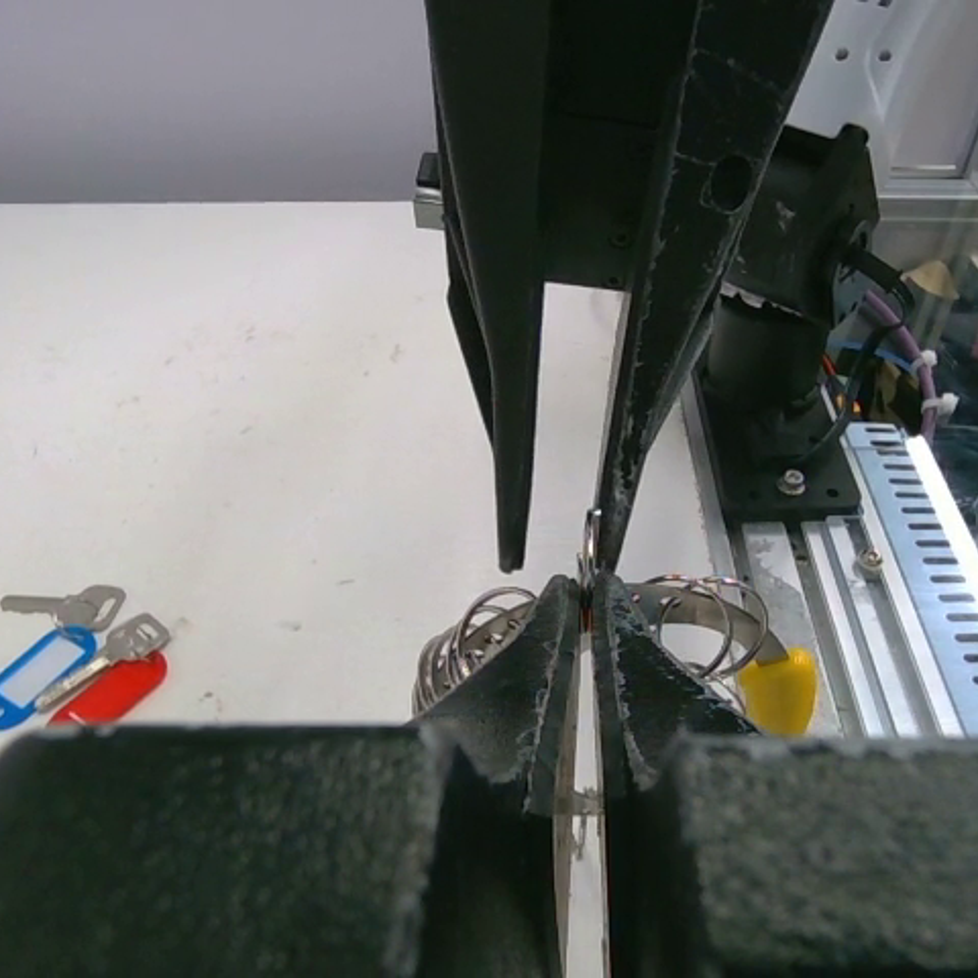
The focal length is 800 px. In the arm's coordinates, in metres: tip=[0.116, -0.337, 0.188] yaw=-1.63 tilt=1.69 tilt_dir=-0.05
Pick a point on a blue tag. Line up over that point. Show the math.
Blue tag: at (5, 703)
Going straight down, the gripper lands at: (592, 593)
Gap right in the picture ~ -0.233 m
Gap up in the picture ~ 0.070 m (measured in the arm's xy plane; from this camera angle, the point appears below the landing spot)
Picture right, in the arm's axes = (cos(yaw), sin(yaw)) = (cos(-1.63), sin(-1.63)) = (-0.059, -0.998)
Picture up, in the arm's axes = (-sin(yaw), cos(yaw)) = (0.998, -0.059)
Move = gap right * picture right + gap up * picture up = -0.233 * (-0.059, -0.998) + 0.070 * (0.998, -0.059) = (0.084, 0.228) m
Target = tip + move = (0.116, -0.337) + (0.084, 0.228) = (0.200, -0.109) m
Distance to move = sqrt(0.084**2 + 0.228**2) = 0.243 m
Lined up to begin with (within 0.02 m)? 0.243 >= 0.02, so no
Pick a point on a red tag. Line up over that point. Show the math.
Red tag: at (123, 687)
Going straight down, the gripper lands at: (592, 593)
Gap right in the picture ~ -0.190 m
Gap up in the picture ~ 0.079 m (measured in the arm's xy plane; from this camera angle, the point appears below the landing spot)
Picture right, in the arm's axes = (cos(yaw), sin(yaw)) = (cos(-1.63), sin(-1.63)) = (-0.059, -0.998)
Picture up, in the arm's axes = (-sin(yaw), cos(yaw)) = (0.998, -0.059)
Move = gap right * picture right + gap up * picture up = -0.190 * (-0.059, -0.998) + 0.079 * (0.998, -0.059) = (0.090, 0.185) m
Target = tip + move = (0.116, -0.337) + (0.090, 0.185) = (0.206, -0.152) m
Distance to move = sqrt(0.090**2 + 0.185**2) = 0.206 m
Lined up to begin with (within 0.02 m)? 0.206 >= 0.02, so no
